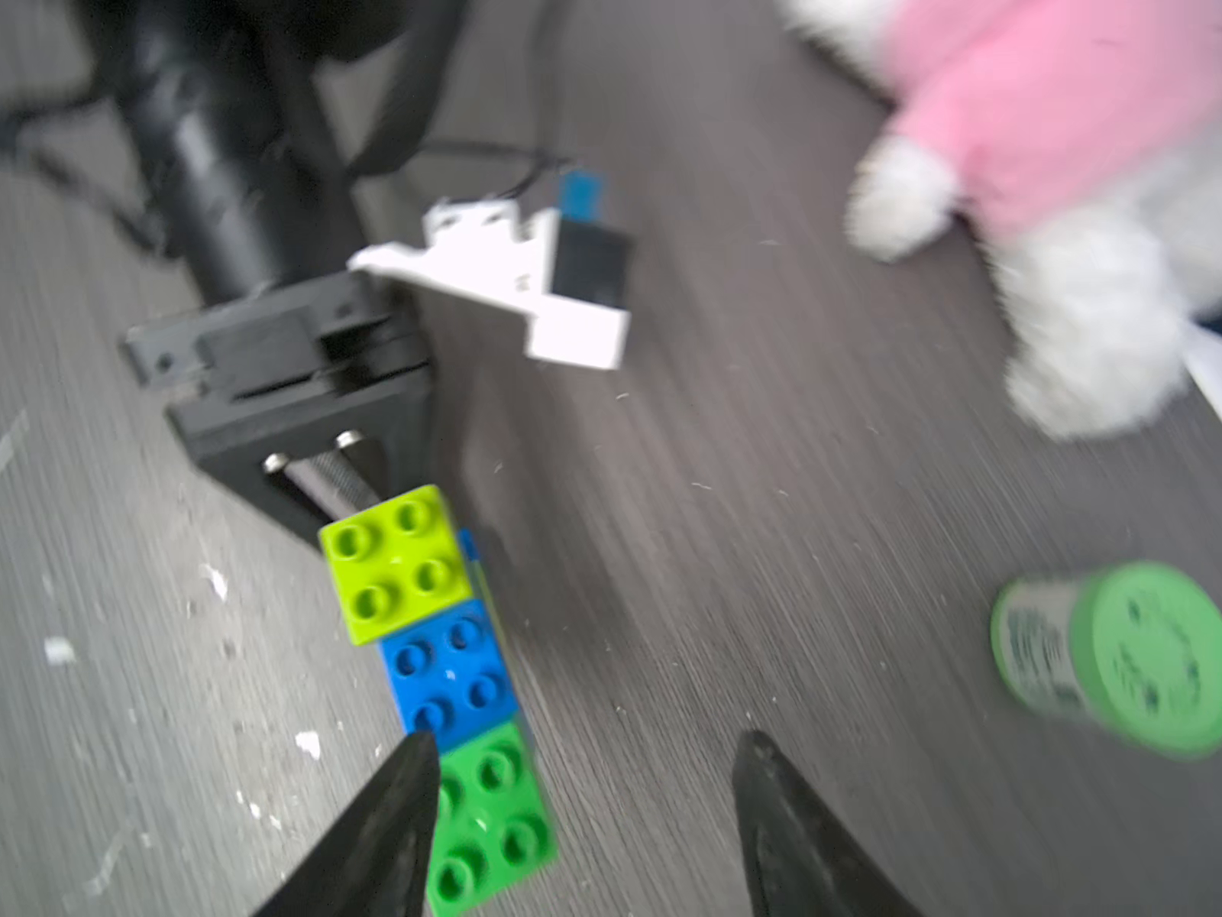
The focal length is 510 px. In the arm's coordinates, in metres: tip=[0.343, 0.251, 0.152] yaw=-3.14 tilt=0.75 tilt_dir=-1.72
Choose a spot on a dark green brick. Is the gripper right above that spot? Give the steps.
Dark green brick: at (498, 800)
Where the gripper would land: (561, 674)
Error right in the picture ~ -0.021 m
Error up in the picture ~ -0.017 m
Picture right, in the arm's axes = (cos(yaw), sin(yaw)) = (cos(-3.14), sin(-3.14)) = (-1.000, -0.002)
Picture up, in the arm's axes = (-sin(yaw), cos(yaw)) = (0.002, -1.000)
Move = error right * picture right + error up * picture up = -0.021 * (-1.000, -0.002) + (-0.017) * (0.002, -1.000) = (0.021, 0.017) m
Target = tip + move = (0.343, 0.251) + (0.021, 0.017) = (0.364, 0.268) m
Length of the move = sqrt(0.021**2 + 0.017**2) = 0.027 m
Lined up (within 0.02 m)? 0.027 >= 0.02, so no
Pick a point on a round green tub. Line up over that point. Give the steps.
Round green tub: at (1132, 659)
Where the gripper would land: (561, 674)
Error right in the picture ~ 0.228 m
Error up in the picture ~ 0.010 m
Picture right, in the arm's axes = (cos(yaw), sin(yaw)) = (cos(-3.14), sin(-3.14)) = (-1.000, -0.002)
Picture up, in the arm's axes = (-sin(yaw), cos(yaw)) = (0.002, -1.000)
Move = error right * picture right + error up * picture up = 0.228 * (-1.000, -0.002) + 0.010 * (0.002, -1.000) = (-0.228, -0.010) m
Target = tip + move = (0.343, 0.251) + (-0.228, -0.010) = (0.115, 0.241) m
Length of the move = sqrt((-0.228)**2 + (-0.010)**2) = 0.228 m
Lined up already (within 0.02 m)? 0.228 >= 0.02, so no
